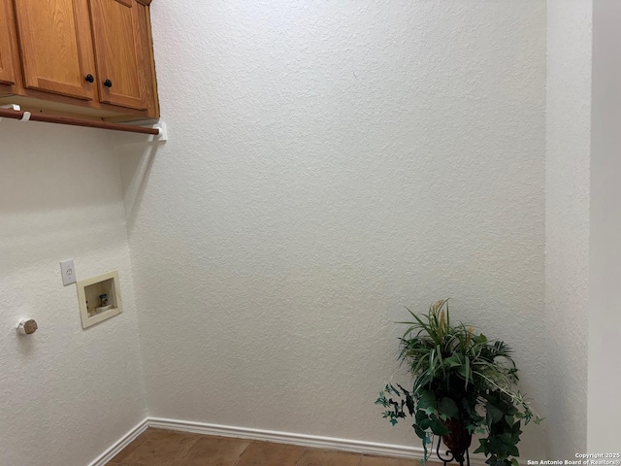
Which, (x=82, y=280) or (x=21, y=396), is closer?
(x=21, y=396)

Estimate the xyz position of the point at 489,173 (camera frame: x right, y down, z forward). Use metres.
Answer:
(0.75, -0.25, 1.70)

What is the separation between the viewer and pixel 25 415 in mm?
1688

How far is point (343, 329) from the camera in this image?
1.97 meters

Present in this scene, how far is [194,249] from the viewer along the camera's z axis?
2.14m

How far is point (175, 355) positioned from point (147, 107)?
52.6 inches

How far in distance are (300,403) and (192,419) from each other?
664mm

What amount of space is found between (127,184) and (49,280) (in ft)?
2.13

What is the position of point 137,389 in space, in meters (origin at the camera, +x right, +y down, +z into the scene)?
(-0.98, 0.89, 2.30)

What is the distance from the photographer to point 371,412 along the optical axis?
199 cm

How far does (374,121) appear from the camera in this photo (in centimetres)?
181

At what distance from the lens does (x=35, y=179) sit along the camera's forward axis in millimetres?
1759

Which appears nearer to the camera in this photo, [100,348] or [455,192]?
[455,192]

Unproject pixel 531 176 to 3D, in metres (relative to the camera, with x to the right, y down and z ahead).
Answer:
(0.90, -0.23, 1.66)

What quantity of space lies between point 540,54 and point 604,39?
502 millimetres

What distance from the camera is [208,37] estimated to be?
6.52 feet

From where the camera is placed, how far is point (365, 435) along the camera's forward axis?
2.01 m

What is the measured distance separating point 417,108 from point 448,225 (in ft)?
1.73

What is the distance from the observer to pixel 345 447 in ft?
6.68

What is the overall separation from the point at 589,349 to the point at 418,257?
0.74 metres
